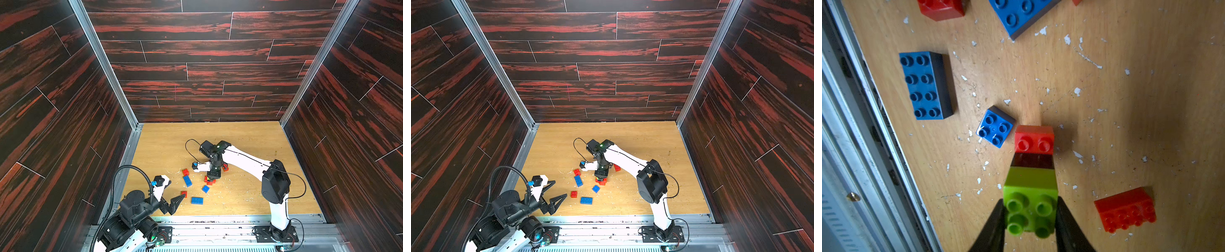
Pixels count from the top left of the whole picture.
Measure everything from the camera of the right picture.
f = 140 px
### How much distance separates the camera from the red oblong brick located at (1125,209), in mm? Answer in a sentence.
From the viewpoint of this photo, the red oblong brick located at (1125,209) is 175 mm away.

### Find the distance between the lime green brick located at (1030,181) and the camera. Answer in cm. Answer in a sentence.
The distance from the camera to the lime green brick located at (1030,181) is 8.4 cm.

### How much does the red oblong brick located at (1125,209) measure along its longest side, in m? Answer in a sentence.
The true length of the red oblong brick located at (1125,209), not its pixel size, is 0.064 m.

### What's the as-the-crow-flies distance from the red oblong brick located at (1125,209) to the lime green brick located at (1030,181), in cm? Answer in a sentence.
From the red oblong brick located at (1125,209) to the lime green brick located at (1030,181) it is 16.4 cm.

